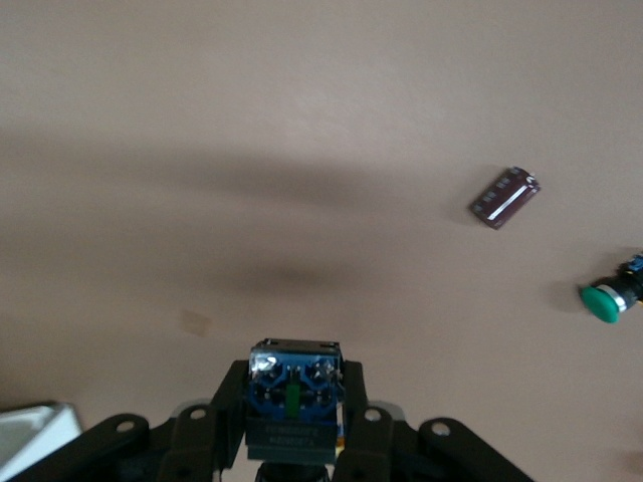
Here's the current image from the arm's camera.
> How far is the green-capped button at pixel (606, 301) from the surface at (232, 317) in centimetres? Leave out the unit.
35.3
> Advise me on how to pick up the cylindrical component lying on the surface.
Grip it gently around the sides of its body and avoid pressing on the terminals at its end.
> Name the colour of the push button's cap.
Green
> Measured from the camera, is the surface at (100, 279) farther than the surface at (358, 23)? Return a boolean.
True
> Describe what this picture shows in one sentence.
A black gripper with a blue component at its centre is above a plain beige surface, where a dark brown cylindrical capacitor and a green-capped push button lie to the right, with part of a white container at the lower left.
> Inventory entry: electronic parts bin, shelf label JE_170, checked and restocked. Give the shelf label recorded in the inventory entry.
JE_170
